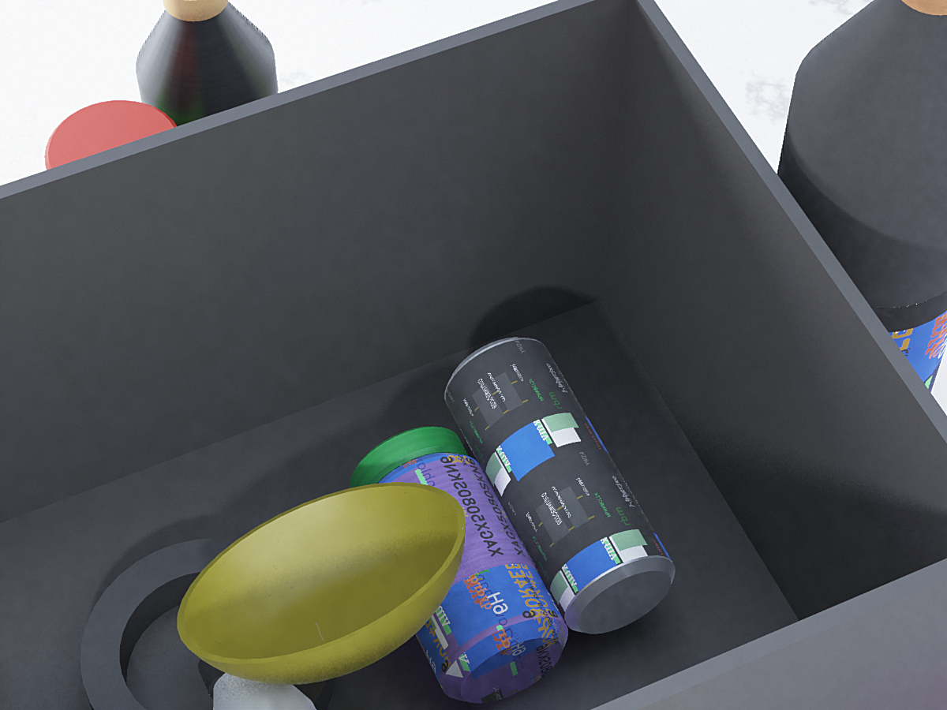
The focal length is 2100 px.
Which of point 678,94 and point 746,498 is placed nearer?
point 678,94

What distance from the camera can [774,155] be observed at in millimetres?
1112

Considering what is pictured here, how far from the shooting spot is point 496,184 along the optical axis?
0.94 m

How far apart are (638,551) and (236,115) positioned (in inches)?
9.78

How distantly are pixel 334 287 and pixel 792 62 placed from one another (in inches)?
13.29

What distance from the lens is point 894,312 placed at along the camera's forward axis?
865mm

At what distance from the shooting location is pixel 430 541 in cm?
88.3

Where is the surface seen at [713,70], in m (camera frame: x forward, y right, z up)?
(1.147, 0.131, 0.155)

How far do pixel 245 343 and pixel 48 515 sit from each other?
0.13 meters

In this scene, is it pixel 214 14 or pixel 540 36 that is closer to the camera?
pixel 540 36

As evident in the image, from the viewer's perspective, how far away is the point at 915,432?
76.9 centimetres

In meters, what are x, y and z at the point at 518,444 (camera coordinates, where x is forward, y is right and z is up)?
(0.923, 0.020, -0.039)

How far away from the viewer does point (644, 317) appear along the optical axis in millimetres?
1003

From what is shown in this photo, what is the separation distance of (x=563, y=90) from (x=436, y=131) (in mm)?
60

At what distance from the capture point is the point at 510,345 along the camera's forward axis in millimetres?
950

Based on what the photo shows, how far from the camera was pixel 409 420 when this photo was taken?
1.01 metres

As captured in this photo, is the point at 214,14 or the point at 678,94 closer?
the point at 678,94

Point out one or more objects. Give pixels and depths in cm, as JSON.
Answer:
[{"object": "jar", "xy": [492, 584], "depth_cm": 89.2}]
